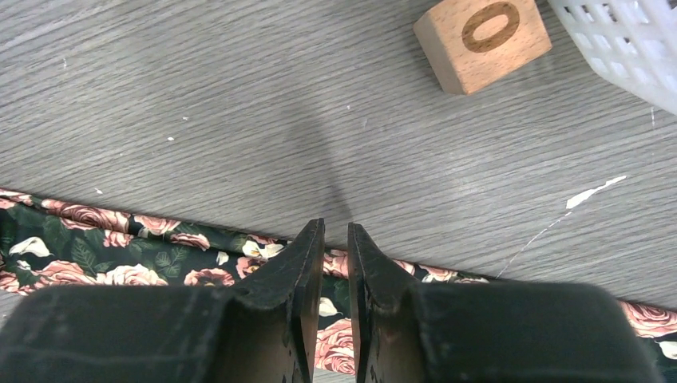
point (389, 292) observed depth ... 0.077 m
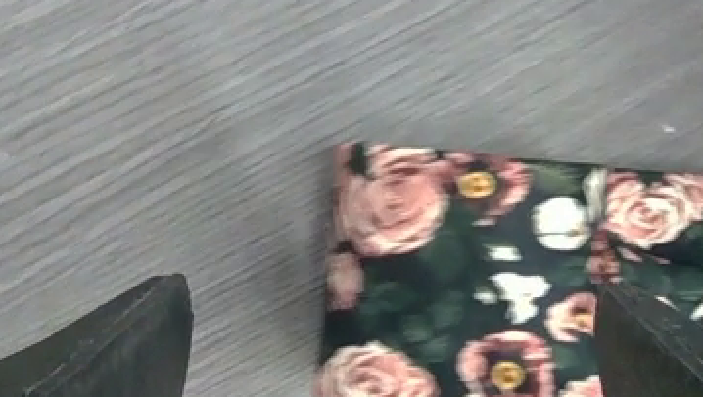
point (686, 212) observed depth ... 0.256 m
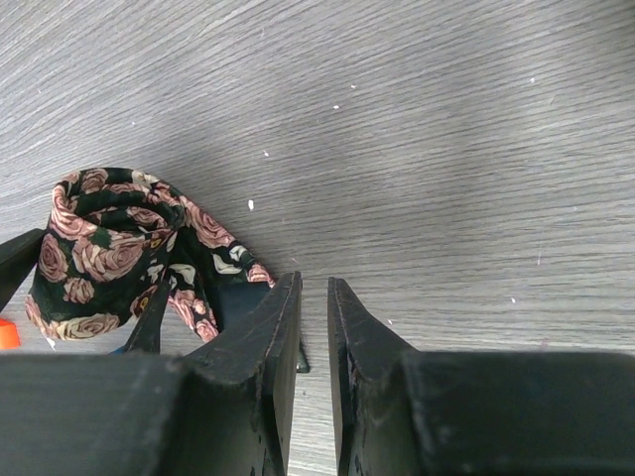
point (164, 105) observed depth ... 0.241 m
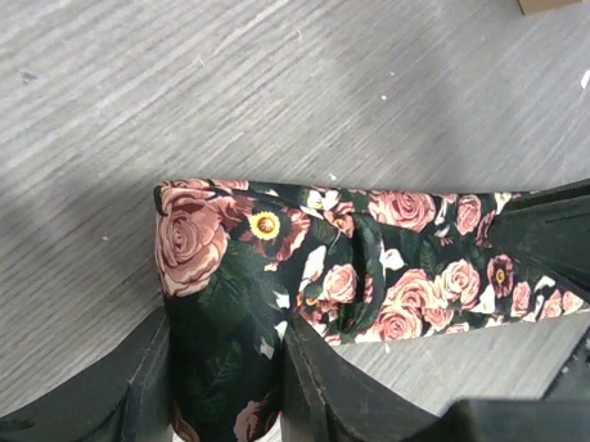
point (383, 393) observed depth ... 0.088 m
